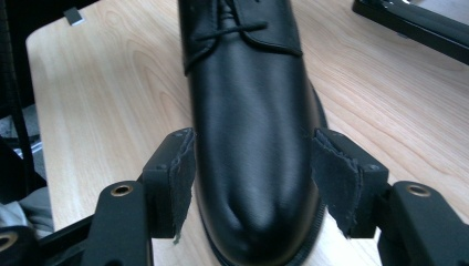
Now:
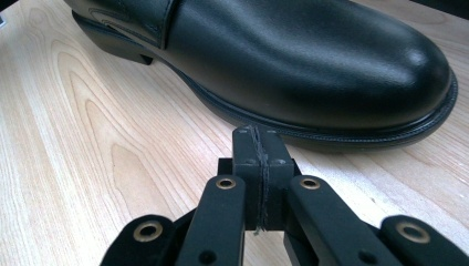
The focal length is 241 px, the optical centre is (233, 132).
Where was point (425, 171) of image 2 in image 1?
[441, 178]
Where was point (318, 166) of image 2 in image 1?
hidden
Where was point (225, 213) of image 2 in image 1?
on the gripper
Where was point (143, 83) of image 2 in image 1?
hidden
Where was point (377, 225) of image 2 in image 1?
hidden
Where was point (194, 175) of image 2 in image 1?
hidden
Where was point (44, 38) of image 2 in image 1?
[120, 37]
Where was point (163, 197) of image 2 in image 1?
hidden
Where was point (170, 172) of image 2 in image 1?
hidden
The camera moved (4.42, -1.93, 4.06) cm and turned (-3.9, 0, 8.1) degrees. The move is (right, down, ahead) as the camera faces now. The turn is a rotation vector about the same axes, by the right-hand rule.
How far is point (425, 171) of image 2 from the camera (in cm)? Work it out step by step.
In image 1: (441, 178)
Lens distortion: small
Without the rotation = (441, 178) rotated by (3.9, 0, -8.1) degrees = (443, 132)
Shift in y = 132 - 171 = -39 px
Pixels from centre = 132 - 132 = 0 px
Depth = (focal length * move down - pixels from centre * move ahead) / shift = (241 * (-1.93) - 0 * 4.06) / (-39) = (-465.13 - 0) / (-39) = -465.13 / (-39) = 11.9 cm
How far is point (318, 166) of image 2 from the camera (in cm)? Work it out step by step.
In image 1: hidden, so can't triangulate
Depth by eye: about 13.4 cm
